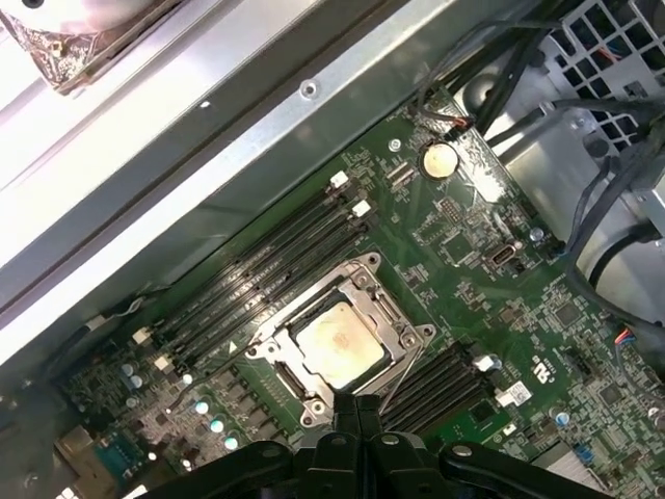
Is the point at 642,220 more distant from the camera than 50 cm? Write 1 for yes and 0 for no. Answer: 0
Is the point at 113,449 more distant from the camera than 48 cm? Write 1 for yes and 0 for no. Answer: 0
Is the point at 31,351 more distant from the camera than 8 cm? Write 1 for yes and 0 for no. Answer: 1
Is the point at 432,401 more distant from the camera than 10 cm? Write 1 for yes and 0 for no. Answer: 1
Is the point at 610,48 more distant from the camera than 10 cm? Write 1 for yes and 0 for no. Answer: 1
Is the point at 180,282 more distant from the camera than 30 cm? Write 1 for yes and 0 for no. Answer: 0
